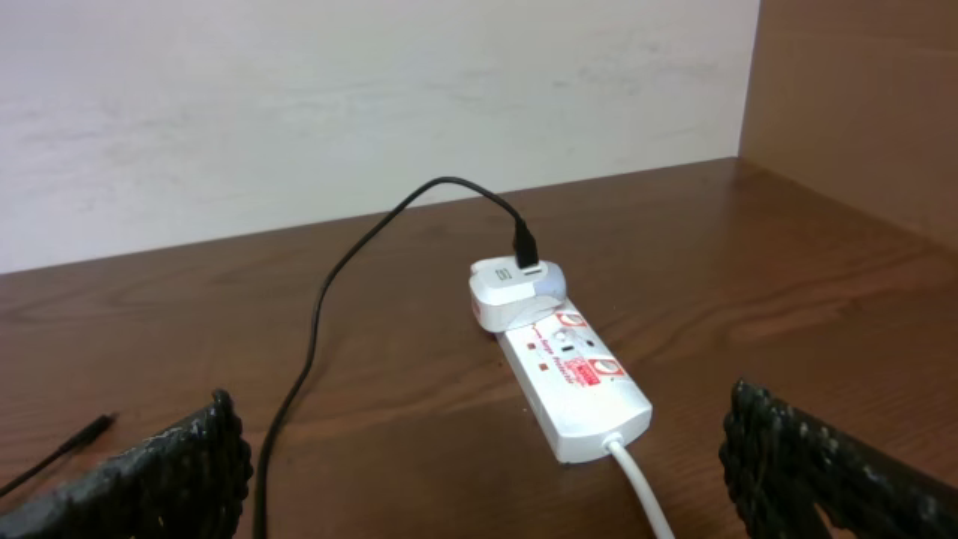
fingertips to the socket at 577,379: 221 mm
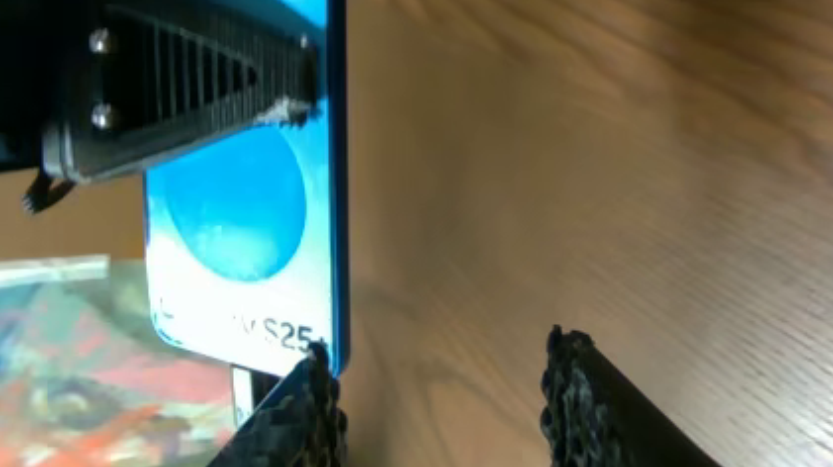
fingertips to the phone at 238,228: 115 mm
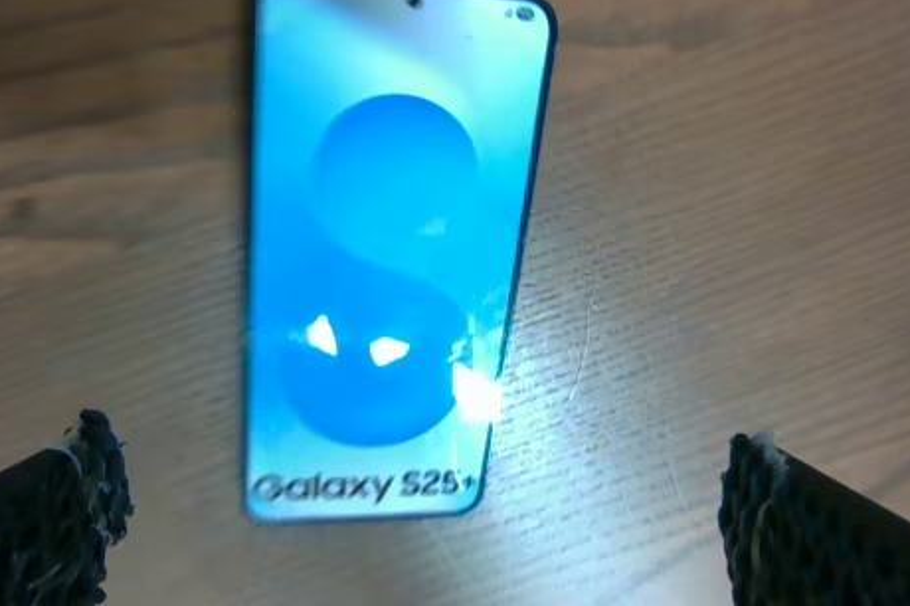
fingertips to the phone at 396,240: 85 mm
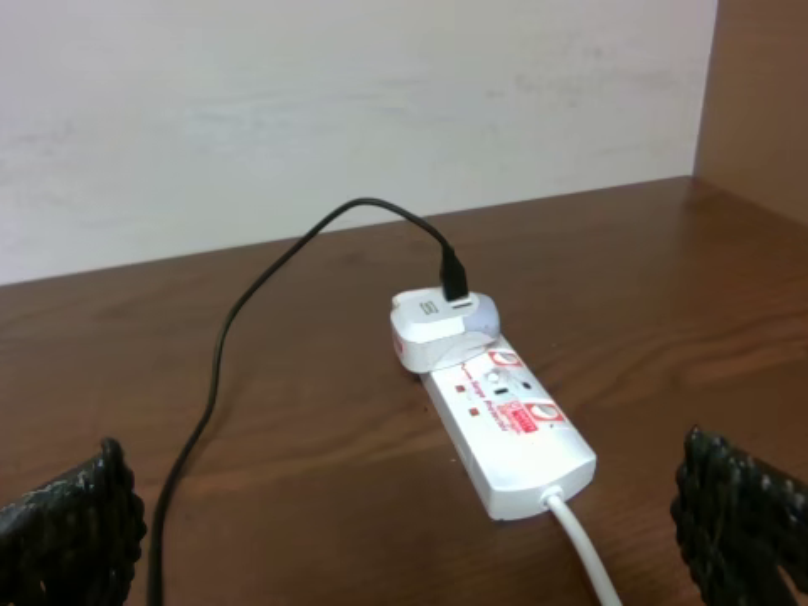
fingertips to the white power strip at 510,419: 224 mm
